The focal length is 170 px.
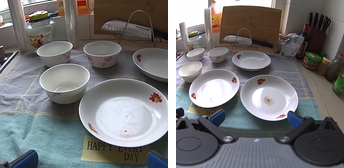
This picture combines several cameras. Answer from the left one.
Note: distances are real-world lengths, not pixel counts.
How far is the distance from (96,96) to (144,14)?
36.4cm

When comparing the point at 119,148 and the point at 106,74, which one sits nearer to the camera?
the point at 119,148

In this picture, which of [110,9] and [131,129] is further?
[110,9]

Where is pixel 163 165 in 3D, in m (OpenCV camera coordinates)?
(0.055, 0.054, 0.095)

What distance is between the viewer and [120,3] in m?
0.523

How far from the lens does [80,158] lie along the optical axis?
26.3 centimetres

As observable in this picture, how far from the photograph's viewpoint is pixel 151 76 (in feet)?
1.322

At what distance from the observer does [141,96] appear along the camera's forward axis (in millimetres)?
356

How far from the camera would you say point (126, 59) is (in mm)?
516

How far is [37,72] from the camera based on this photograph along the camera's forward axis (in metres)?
0.500

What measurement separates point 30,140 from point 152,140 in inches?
8.67

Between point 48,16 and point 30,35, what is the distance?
94 millimetres

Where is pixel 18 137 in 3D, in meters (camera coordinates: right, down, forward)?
(-0.131, 0.101, 0.301)

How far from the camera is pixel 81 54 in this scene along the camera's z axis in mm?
552

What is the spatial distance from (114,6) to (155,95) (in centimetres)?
35.4

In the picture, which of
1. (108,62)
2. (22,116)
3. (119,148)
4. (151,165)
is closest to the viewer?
(151,165)

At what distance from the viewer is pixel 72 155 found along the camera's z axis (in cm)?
27.0

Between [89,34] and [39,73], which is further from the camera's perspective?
[89,34]

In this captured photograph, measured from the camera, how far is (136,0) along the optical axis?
1.672 ft

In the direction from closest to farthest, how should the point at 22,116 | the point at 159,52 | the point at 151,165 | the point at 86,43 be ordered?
the point at 151,165, the point at 22,116, the point at 159,52, the point at 86,43

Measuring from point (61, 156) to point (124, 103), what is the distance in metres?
0.172

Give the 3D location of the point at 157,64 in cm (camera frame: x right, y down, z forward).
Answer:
(22.3, -6.8, 47.8)

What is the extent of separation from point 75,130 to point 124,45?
0.408m
